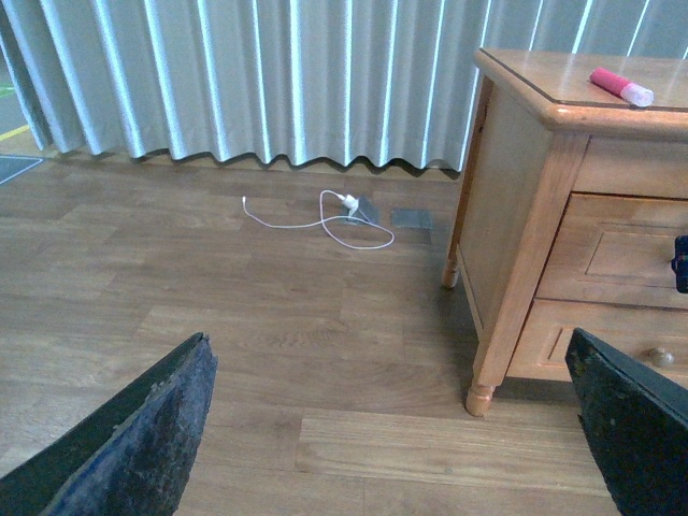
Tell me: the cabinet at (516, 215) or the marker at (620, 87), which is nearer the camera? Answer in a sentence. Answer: The closer one is the marker.
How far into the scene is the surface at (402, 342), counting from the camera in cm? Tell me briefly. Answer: About 87.0 cm.
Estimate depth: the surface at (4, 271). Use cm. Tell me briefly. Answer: 102.0 cm, roughly.
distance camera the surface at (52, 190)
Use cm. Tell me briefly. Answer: Somewhere near 137.3 cm.
